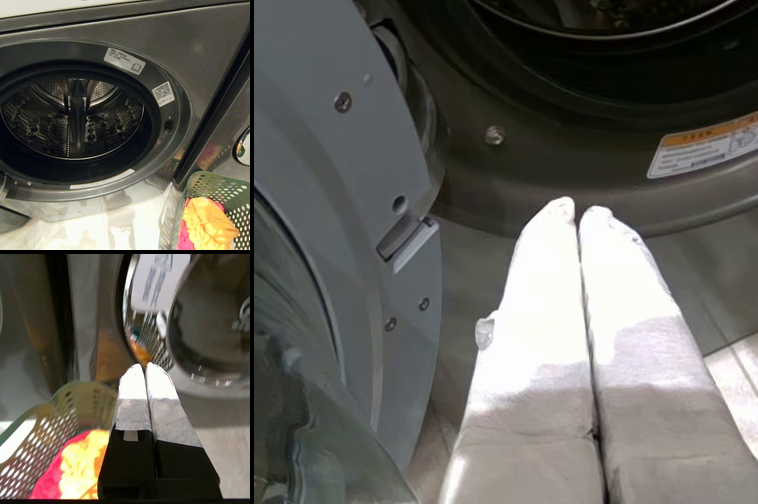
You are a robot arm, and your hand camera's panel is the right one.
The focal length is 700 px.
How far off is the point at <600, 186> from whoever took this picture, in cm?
50 centimetres
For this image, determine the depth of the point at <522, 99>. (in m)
0.42 metres
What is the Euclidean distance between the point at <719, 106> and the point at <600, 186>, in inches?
4 inches
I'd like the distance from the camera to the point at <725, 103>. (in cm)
49 centimetres
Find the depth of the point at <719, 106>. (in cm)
49 centimetres
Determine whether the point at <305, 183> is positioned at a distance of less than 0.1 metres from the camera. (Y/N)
N
